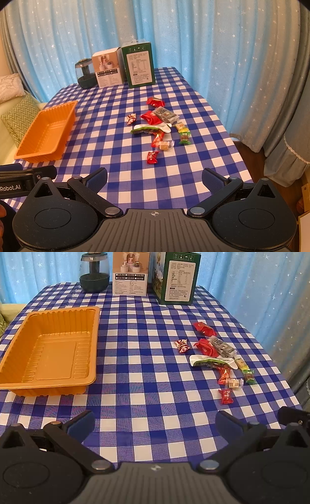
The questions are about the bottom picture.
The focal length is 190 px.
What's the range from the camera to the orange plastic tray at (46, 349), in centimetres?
41.7 cm
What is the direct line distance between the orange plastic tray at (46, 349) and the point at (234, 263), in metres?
0.931 m
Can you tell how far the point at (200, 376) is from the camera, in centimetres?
41.2 cm
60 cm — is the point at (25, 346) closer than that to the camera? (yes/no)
yes
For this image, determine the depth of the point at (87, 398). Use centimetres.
34.3 cm
